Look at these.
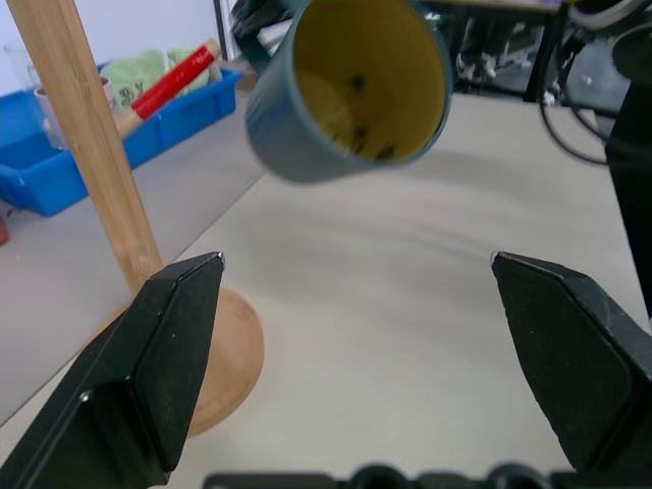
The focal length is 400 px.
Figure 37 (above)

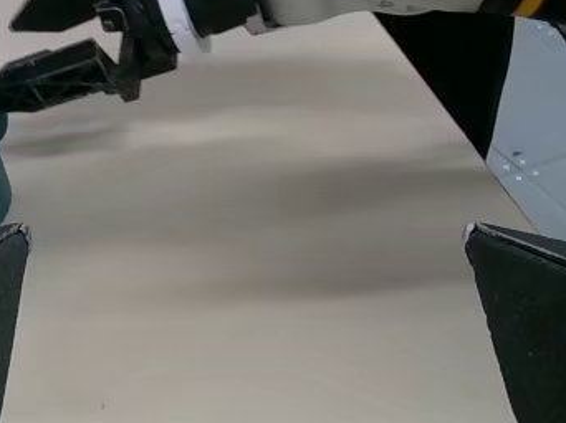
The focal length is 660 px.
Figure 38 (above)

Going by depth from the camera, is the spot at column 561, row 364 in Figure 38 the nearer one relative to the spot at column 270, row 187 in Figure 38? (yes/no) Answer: Yes.
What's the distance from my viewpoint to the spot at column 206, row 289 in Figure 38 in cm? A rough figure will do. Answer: 28
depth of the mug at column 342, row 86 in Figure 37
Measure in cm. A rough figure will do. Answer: 20
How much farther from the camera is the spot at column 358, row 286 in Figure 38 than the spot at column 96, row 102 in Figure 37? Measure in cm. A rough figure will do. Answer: 11
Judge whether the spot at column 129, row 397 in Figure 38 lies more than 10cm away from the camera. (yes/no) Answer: Yes.
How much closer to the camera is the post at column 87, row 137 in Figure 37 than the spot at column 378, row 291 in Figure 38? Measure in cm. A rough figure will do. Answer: 11
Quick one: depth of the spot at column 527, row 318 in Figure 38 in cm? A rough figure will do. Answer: 9
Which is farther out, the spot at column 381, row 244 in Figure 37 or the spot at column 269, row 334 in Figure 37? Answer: spot at column 381, row 244 in Figure 37
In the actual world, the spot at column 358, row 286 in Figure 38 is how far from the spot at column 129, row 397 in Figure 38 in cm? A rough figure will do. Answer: 11
